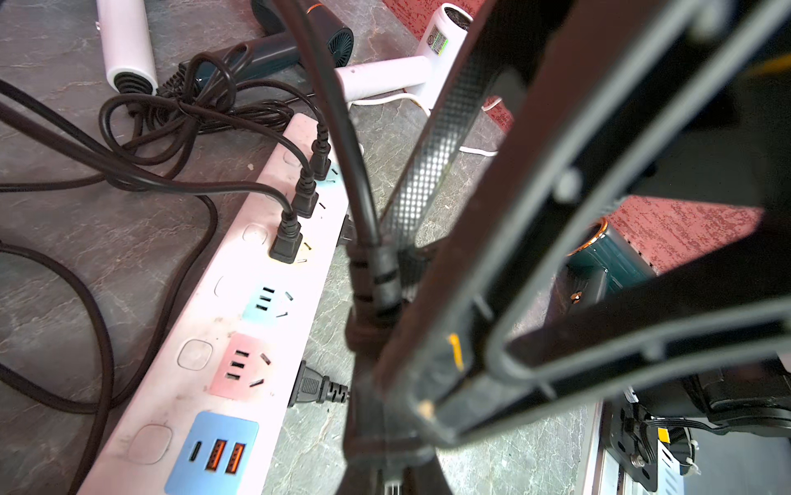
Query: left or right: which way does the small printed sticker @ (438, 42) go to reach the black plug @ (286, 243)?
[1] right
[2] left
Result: [2]
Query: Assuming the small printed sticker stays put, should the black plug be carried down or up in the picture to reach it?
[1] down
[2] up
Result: [2]
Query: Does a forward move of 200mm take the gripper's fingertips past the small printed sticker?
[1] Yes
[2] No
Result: [2]
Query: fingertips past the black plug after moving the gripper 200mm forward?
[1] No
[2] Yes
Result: [2]
